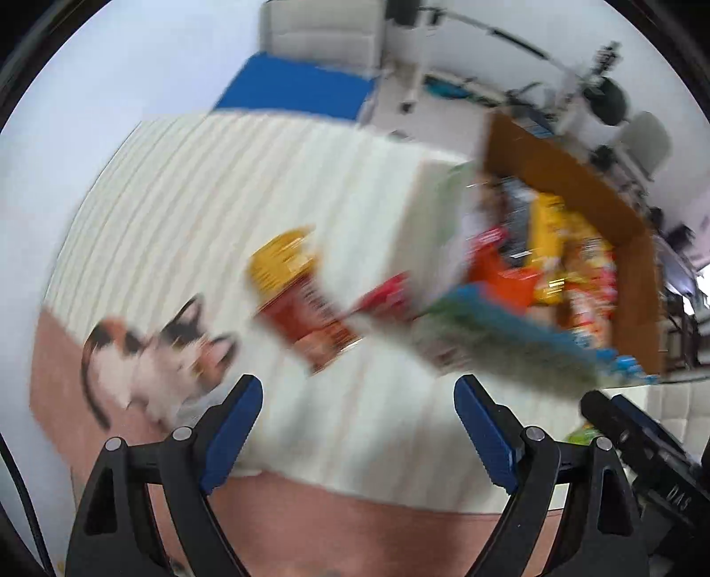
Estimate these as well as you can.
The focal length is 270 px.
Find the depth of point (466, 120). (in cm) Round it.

The camera is 133 cm from point (466, 120).

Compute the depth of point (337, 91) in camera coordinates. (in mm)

Point (337, 91) sits about 634 mm away.

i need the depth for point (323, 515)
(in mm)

Point (323, 515) sits about 225 mm away.

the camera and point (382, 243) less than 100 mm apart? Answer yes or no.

no

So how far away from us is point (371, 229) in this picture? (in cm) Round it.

It's about 31 cm away.

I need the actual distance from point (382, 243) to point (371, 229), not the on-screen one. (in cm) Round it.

The distance is about 2 cm.

